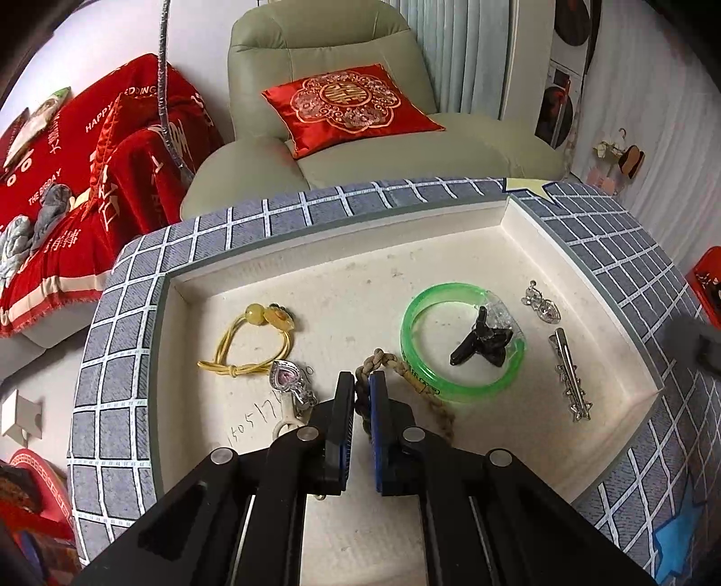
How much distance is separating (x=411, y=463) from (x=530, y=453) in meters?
0.095

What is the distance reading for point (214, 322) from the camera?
171mm

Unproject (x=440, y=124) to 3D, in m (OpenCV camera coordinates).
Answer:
(0.232, -0.561, 0.689)

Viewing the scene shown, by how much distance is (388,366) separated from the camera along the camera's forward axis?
0.490ft

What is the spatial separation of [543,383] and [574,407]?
2.8 centimetres

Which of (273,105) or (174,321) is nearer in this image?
(174,321)

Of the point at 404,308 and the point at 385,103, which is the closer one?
the point at 404,308

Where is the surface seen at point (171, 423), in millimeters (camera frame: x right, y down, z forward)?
(-102, 61, 112)

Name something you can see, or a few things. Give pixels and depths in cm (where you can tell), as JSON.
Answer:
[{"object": "long silver hair clip", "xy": [570, 374], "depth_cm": 13.6}, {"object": "shallow cream tray", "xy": [451, 253], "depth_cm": 21.0}, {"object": "brown braided cord bracelet", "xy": [424, 392]}, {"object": "translucent green bangle", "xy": [464, 336]}]

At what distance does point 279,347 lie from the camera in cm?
15.9

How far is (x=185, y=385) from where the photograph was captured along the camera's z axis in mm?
139

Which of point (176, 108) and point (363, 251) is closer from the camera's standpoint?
point (363, 251)

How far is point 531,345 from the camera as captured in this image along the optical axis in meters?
0.157

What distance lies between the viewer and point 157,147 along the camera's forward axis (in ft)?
1.449

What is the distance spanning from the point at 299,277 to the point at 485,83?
1.085 m

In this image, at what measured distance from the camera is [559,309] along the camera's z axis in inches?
6.92

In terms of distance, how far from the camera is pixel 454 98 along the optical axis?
2.792 ft

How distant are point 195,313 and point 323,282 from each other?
0.319ft
